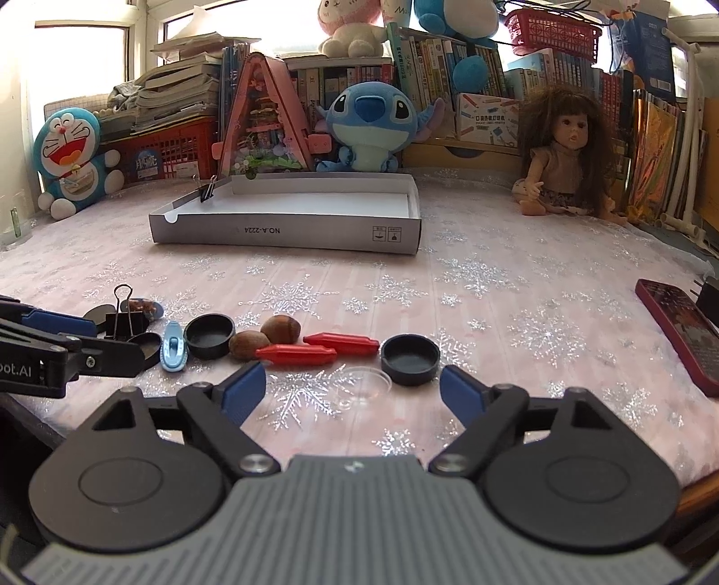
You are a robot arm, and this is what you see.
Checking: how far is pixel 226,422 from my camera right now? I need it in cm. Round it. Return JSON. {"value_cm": 7}
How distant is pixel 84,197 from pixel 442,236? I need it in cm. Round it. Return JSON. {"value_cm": 74}
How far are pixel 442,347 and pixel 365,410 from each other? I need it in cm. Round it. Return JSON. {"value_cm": 7}
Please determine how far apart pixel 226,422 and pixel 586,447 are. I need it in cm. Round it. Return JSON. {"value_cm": 8}
